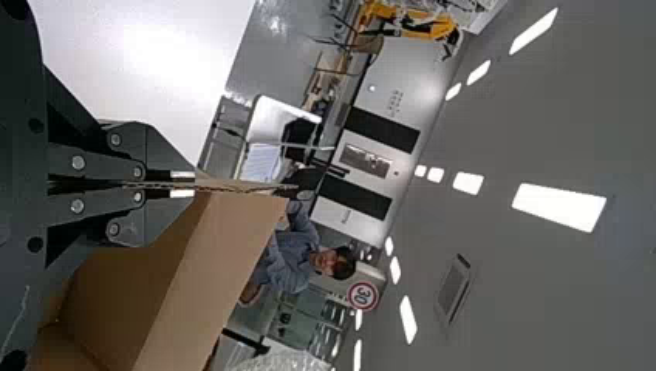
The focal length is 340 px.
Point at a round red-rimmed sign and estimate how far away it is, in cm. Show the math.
Pixel: (362, 291)
Edges: (348, 291), (378, 300)
Span in the image = sqrt((378 - 348)**2 + (300 - 291)**2) = 31 px
Actual span ~ 45.5 cm
Depth = focal length * actual span / span in the image = 340 * 45.5 / 31 = 499.0 cm
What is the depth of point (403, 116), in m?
10.252
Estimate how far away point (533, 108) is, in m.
4.034
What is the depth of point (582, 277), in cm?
222.0
